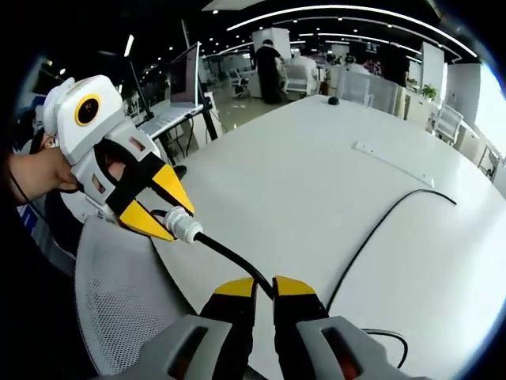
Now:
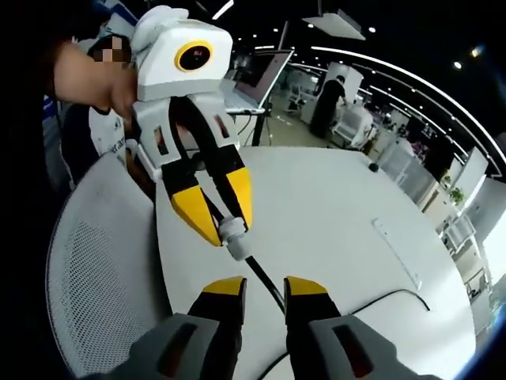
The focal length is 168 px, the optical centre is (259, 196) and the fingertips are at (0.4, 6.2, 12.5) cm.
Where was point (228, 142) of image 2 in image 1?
[145, 152]
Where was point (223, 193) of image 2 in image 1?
[161, 194]
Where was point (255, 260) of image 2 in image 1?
[206, 235]
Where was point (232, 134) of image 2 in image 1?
[147, 144]
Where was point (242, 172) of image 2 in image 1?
[165, 168]
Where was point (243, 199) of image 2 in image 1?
[175, 190]
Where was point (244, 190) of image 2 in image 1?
[173, 182]
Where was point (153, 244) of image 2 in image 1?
[163, 271]
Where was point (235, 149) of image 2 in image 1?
[153, 154]
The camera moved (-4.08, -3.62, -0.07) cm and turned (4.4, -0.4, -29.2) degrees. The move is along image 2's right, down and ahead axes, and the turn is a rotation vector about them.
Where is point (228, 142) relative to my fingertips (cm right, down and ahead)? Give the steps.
In image 1: (145, 152)
Lens distortion: too large to triangulate
Depth ≈ 13.1 cm
Right of the camera ≈ -2.6 cm
Down from the camera ≈ -4.5 cm
Offset = (right, down, depth) - fingertips = (-2.6, -4.5, 13.1) - (0.4, 6.2, 12.5) = (-3.0, -10.7, 0.6) cm
Would closing now pinch that exact spot? no
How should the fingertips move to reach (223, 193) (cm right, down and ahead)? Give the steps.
In image 1: (161, 194)
Lens distortion: too large to triangulate
Depth ≈ 13.6 cm
Right of the camera = (x - centre x) * depth / focal length = (223 - 259) * 13.6 / 168 = -2.9 cm
Down from the camera = (y - centre y) * depth / focal length = (193 - 196) * 13.6 / 168 = -0.2 cm
Offset = (right, down, depth) - fingertips = (-2.9, -0.2, 13.6) - (0.4, 6.2, 12.5) = (-3.3, -6.4, 1.1) cm
Would closing now pinch that exact spot? no
